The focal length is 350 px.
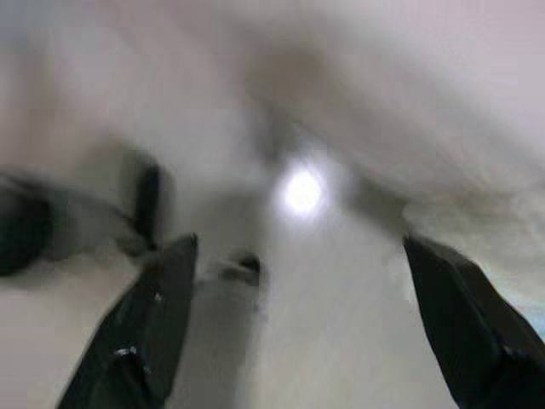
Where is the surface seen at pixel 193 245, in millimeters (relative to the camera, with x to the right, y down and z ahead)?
(-25, 15, 111)

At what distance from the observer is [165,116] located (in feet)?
1.95

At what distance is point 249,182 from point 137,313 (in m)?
0.53

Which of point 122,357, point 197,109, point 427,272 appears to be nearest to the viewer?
point 122,357

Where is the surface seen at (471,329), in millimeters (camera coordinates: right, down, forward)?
(42, 28, 73)

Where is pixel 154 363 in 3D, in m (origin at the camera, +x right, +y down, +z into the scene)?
(-0.025, 0.035, 0.074)

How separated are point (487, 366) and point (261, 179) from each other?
0.54 meters

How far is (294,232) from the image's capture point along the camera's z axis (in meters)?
0.60

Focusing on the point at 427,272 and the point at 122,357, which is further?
the point at 427,272

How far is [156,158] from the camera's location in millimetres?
603

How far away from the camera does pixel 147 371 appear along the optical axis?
71 mm

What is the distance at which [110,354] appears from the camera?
66 millimetres

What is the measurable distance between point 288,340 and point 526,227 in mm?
476

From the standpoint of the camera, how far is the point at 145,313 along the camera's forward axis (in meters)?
0.07

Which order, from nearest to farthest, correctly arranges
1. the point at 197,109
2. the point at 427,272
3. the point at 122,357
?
the point at 122,357, the point at 427,272, the point at 197,109

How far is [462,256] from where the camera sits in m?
0.09

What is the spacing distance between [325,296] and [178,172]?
33.7 cm

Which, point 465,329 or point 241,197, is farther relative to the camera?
point 241,197

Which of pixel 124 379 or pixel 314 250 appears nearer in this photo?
pixel 124 379

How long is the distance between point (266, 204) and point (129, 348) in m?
0.53

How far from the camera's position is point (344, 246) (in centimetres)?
59.9

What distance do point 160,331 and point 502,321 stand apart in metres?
0.07

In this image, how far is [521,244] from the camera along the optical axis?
229mm
